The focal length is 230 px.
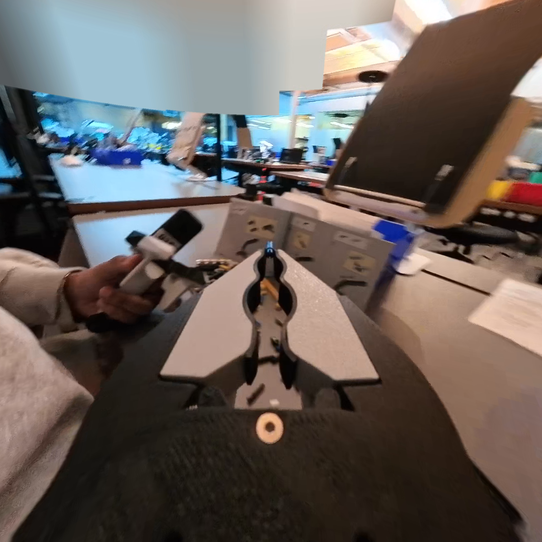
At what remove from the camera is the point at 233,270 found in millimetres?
110

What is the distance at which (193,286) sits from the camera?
259 millimetres

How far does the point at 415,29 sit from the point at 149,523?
5.408 m

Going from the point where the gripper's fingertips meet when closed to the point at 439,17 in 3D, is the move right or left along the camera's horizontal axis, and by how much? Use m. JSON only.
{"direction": "right", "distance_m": 2.313}

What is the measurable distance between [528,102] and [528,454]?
19.59 inches

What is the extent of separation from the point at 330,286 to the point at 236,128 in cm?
307.4

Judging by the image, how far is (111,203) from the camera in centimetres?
75.1

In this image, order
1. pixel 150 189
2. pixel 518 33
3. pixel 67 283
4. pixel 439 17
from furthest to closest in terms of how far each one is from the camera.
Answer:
pixel 439 17, pixel 150 189, pixel 518 33, pixel 67 283

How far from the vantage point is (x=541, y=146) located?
3633 mm

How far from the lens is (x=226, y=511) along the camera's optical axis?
39 millimetres

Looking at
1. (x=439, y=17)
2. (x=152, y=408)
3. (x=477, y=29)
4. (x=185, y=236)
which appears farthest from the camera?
(x=439, y=17)

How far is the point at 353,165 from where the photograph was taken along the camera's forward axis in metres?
0.558

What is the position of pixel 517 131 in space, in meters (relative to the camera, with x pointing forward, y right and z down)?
(0.368, 0.398, -0.225)

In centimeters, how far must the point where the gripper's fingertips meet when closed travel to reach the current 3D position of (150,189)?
106.2

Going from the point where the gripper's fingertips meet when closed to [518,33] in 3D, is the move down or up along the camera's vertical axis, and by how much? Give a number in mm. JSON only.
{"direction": "up", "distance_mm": 411}

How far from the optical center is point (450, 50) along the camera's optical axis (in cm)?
47.9

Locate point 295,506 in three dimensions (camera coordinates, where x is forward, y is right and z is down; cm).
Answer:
(4.0, 0.4, 4.1)

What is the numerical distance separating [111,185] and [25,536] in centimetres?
122.0

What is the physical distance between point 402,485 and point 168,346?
0.219 feet

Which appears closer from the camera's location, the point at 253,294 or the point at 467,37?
the point at 253,294

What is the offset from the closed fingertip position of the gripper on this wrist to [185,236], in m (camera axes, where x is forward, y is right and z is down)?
(0.204, -0.134, -0.040)

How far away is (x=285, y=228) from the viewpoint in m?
0.428

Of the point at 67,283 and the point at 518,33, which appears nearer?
the point at 67,283

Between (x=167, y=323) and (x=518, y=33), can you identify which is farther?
(x=518, y=33)

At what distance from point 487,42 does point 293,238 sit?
532 mm

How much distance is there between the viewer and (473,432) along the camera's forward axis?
0.699 ft

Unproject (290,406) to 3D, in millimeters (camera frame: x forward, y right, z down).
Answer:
(223, 19, 132)
